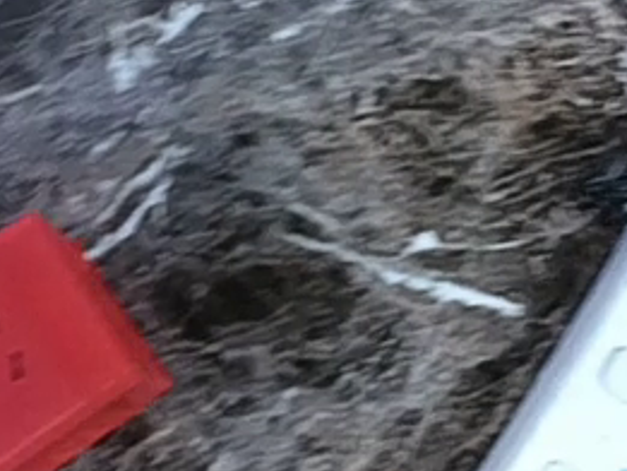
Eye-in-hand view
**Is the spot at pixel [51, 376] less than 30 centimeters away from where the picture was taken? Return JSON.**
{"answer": true}

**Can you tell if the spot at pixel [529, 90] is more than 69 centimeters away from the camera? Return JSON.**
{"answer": false}

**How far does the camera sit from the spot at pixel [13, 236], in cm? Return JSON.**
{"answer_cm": 22.6}

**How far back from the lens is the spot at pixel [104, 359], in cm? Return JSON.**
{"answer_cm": 21.8}

